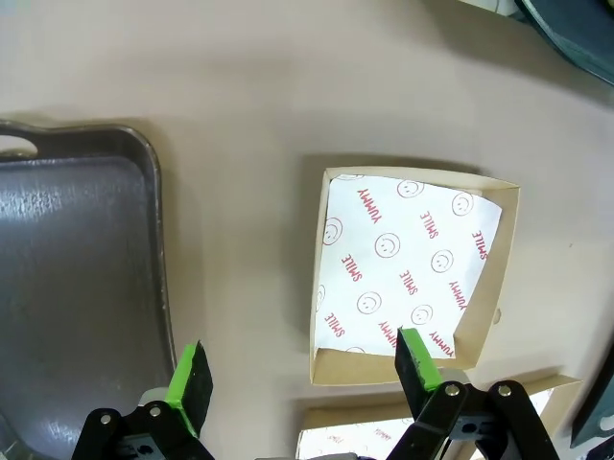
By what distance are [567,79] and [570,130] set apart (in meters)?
0.044

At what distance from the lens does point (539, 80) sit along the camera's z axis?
0.206 metres

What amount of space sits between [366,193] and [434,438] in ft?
0.538

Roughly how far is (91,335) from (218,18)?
244 millimetres

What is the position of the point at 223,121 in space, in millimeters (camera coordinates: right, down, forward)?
(-50, -68, 198)

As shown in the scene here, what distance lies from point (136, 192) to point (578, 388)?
1.529ft

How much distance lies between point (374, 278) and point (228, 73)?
16.4 cm

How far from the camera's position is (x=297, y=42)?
0.189m

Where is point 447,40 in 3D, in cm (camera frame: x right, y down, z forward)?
(9.5, -13.0, 19.5)

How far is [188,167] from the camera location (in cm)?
20.4

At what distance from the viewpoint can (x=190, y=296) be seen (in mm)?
227

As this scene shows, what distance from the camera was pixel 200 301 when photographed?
0.228m

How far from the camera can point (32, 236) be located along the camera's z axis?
0.660ft

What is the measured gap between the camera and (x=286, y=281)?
23.0 cm

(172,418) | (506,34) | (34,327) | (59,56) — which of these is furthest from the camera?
(34,327)

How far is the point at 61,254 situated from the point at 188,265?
0.326ft

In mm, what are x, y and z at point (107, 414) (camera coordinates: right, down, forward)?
(-58, 53, 80)

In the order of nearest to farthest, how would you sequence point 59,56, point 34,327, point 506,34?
point 59,56 → point 506,34 → point 34,327

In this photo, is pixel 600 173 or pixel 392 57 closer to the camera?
pixel 392 57

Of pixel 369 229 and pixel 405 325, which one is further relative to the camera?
pixel 405 325

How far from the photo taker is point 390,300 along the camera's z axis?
0.792 feet

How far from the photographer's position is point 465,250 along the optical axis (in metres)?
0.235
